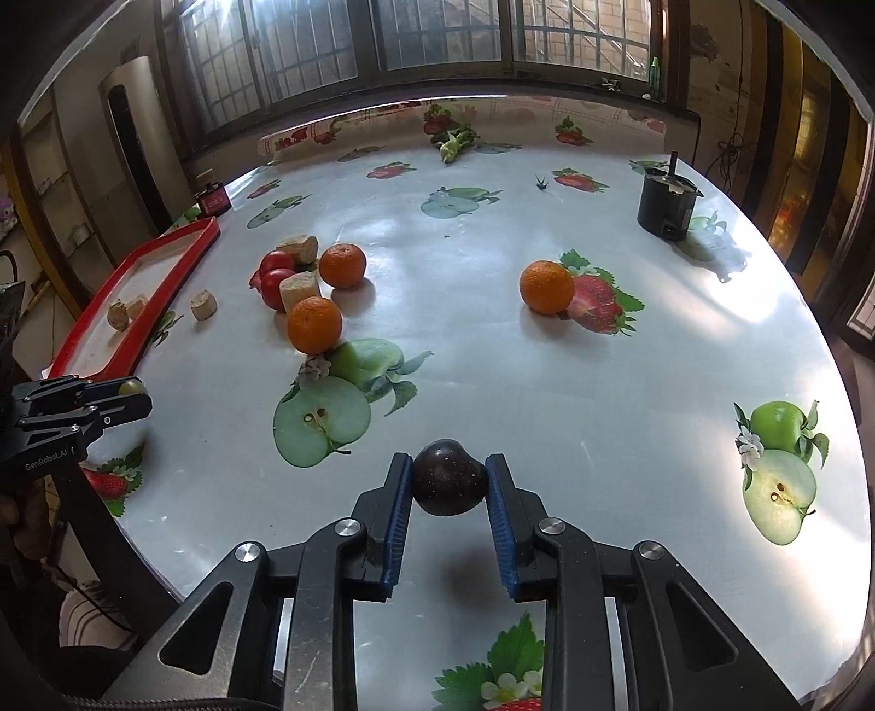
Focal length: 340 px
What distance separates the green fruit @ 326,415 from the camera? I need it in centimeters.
about 17.5 cm
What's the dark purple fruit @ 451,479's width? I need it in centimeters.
about 2.6 cm
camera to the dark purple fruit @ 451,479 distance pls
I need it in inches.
about 4.2 in
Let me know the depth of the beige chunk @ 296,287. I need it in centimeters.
about 20.3 cm
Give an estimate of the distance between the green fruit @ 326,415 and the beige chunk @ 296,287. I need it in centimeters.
about 9.3 cm
